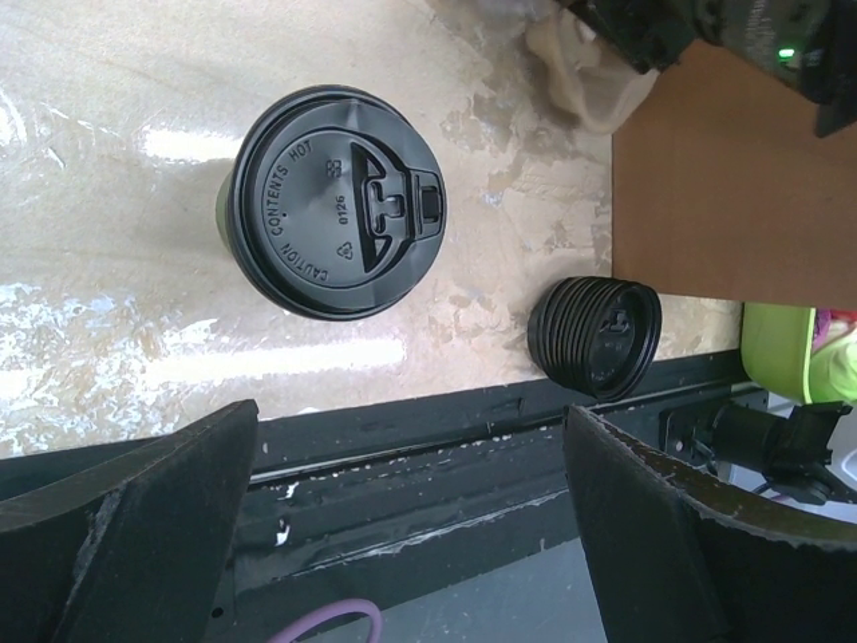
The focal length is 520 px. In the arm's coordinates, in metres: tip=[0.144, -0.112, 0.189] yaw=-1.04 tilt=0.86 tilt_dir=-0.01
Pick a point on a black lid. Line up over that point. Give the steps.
Black lid: at (338, 208)
Going straight down, the gripper lands at: (257, 330)
Error right in the image ~ 0.005 m
Error up in the image ~ 0.061 m
Image right, in the arm's axes = (cos(yaw), sin(yaw)) = (cos(-1.04), sin(-1.04)) = (0.506, -0.862)
Image up, in the arm's axes = (-sin(yaw), cos(yaw)) = (0.862, 0.506)
Move = error right * image right + error up * image up = 0.005 * (0.506, -0.862) + 0.061 * (0.862, 0.506) = (0.055, 0.027) m
Target = tip + move = (0.144, -0.112) + (0.055, 0.027) = (0.199, -0.085) m
Distance to move = sqrt(0.055**2 + 0.027**2) = 0.061 m
Already lined up (within 0.02 m)? 0.061 >= 0.02, so no
